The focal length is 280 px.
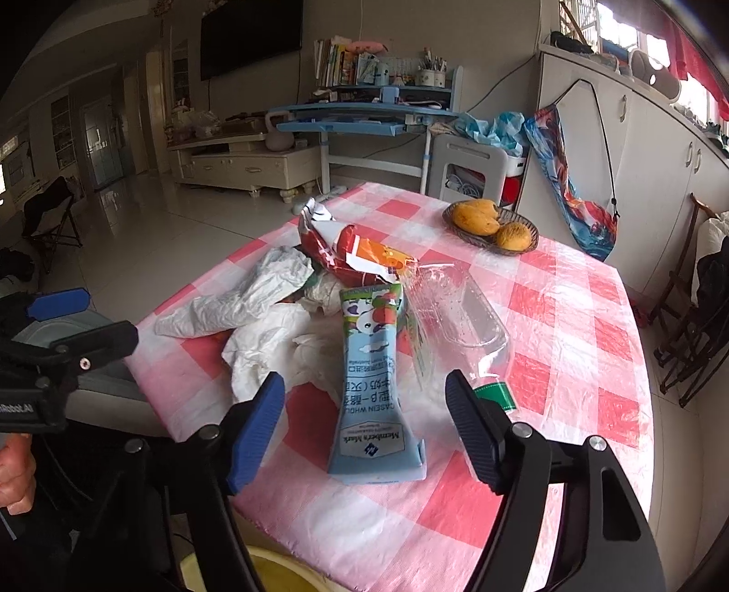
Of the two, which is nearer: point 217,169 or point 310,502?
point 310,502

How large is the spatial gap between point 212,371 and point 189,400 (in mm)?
30

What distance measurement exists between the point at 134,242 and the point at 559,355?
1.996 metres

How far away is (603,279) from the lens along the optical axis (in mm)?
303

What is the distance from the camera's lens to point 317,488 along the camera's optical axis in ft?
0.440

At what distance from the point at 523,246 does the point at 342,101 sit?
136.0 centimetres

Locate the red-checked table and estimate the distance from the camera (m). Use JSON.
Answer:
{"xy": [579, 319], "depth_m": 0.245}

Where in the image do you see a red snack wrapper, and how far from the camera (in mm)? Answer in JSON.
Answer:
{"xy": [346, 246], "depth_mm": 218}

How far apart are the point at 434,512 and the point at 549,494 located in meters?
0.080

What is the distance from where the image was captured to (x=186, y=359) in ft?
0.638

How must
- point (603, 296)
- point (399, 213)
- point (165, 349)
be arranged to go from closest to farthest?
point (165, 349) < point (603, 296) < point (399, 213)

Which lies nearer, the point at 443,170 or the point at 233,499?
the point at 233,499

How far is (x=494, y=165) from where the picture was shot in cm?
91.2

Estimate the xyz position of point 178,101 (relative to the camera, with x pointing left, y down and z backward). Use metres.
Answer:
(1.858, -2.041, -1.763)

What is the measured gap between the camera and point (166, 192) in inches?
76.97

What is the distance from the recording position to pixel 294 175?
1406mm

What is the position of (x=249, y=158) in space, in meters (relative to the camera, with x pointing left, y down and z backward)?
(0.688, -0.883, -1.418)

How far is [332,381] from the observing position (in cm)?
17.9

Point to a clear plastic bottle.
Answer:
(460, 314)

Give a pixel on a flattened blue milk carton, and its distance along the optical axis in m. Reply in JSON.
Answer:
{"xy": [374, 392], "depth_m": 0.126}

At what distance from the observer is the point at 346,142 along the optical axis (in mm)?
1431
